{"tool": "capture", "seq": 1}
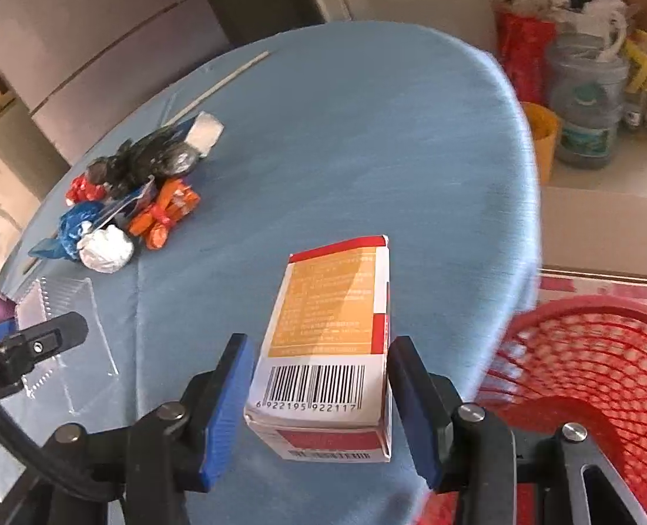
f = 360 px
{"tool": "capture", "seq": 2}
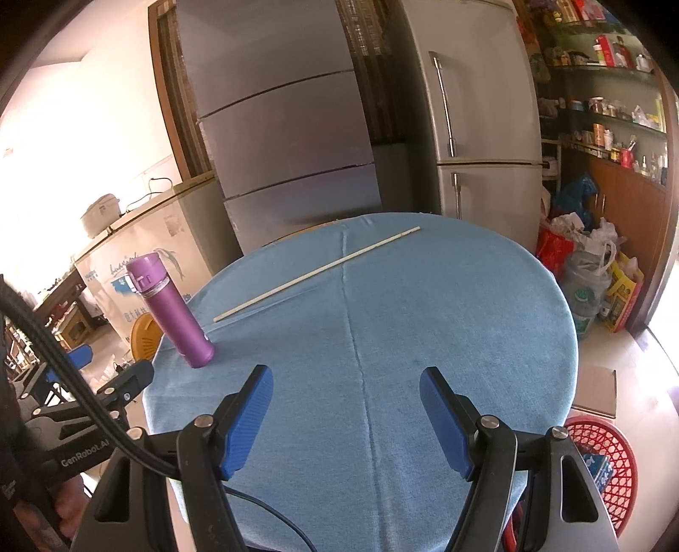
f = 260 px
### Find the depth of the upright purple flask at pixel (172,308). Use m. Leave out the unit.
0.354

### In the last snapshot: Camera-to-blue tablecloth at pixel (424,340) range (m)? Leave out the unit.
0.370

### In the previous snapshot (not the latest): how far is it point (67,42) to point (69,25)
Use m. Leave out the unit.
0.045

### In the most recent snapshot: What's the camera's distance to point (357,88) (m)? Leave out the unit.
0.634

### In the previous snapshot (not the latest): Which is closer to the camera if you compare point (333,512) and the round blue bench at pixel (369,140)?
point (333,512)

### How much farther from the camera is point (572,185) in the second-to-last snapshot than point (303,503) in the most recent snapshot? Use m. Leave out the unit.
0.637

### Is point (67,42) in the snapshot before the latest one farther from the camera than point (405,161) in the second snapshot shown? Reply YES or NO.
NO

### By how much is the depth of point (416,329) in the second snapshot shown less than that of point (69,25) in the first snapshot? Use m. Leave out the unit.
0.162

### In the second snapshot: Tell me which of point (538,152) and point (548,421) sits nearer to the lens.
point (548,421)

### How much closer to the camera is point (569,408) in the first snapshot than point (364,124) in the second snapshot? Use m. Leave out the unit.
0.462

